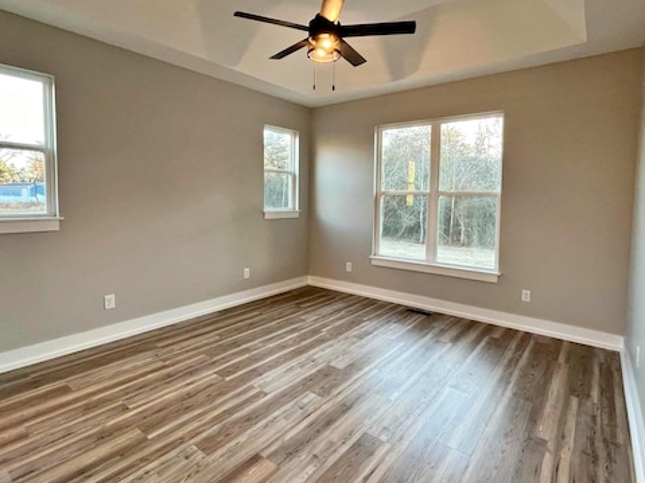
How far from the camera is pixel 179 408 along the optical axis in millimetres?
2391

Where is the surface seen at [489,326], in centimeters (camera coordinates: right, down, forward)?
(177, 89, 386)

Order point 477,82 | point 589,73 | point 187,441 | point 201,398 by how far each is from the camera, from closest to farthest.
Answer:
point 187,441 < point 201,398 < point 589,73 < point 477,82

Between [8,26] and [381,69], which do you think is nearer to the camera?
[8,26]

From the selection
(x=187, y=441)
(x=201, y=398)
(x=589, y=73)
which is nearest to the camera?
(x=187, y=441)

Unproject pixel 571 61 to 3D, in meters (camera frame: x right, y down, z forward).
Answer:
(2.35, -1.71, 3.28)

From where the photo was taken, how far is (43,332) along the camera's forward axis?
3037mm

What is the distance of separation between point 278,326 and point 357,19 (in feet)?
10.2

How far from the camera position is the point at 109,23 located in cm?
278

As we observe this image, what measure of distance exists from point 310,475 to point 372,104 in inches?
163

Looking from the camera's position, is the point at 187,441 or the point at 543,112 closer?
the point at 187,441

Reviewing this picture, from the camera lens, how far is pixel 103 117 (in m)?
3.19

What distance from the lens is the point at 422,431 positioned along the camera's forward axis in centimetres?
219

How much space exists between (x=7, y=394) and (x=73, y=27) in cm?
278

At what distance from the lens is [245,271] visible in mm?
4632

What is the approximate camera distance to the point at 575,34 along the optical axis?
9.36 feet

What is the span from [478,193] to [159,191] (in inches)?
134

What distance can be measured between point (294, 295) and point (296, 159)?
76.3 inches

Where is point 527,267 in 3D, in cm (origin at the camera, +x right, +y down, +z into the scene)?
(211, 25, 371)

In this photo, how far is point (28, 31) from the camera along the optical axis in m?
2.72

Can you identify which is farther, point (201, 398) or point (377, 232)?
point (377, 232)

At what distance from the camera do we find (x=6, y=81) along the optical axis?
271cm

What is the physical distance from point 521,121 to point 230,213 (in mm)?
3353
